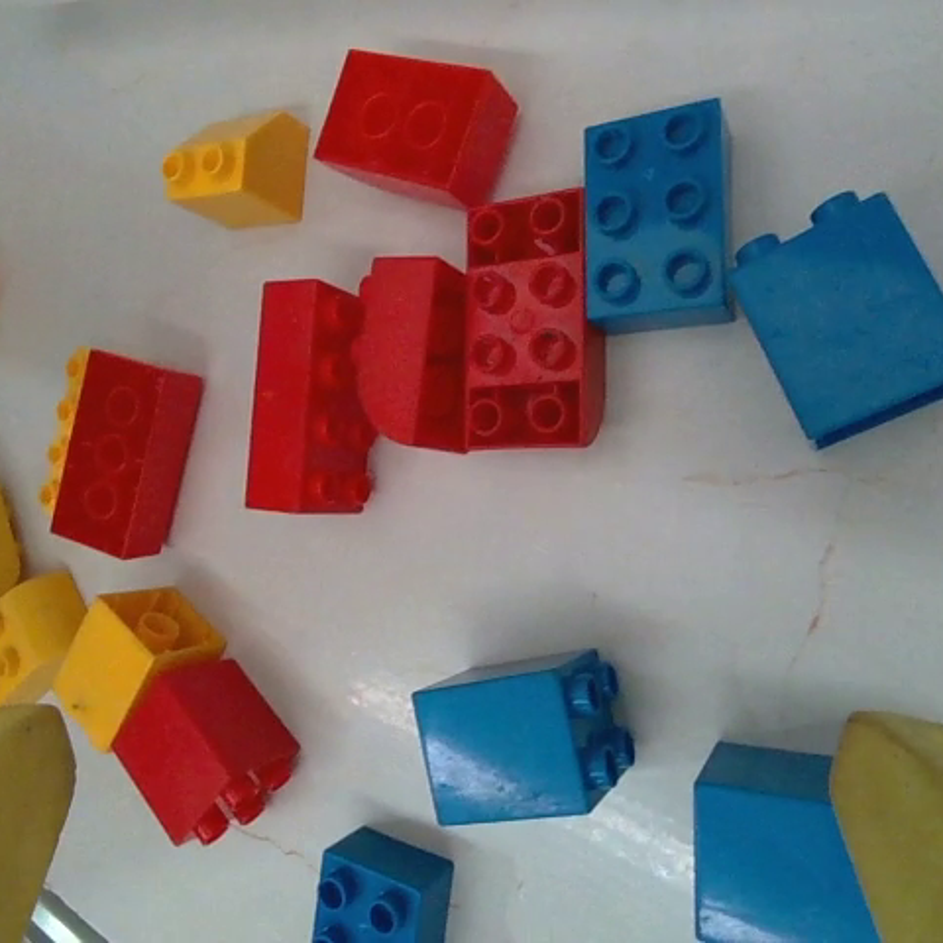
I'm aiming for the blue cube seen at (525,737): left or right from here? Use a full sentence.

The lateral correction needed for the blue cube seen at (525,737) is to the right.

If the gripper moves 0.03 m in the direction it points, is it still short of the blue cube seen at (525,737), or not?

Yes

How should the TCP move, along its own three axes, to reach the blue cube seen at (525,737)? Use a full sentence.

The hand-frame displacement from the fingertips to the blue cube seen at (525,737) is 0.017 m to the right, 0.059 m down and 0.059 m forward.

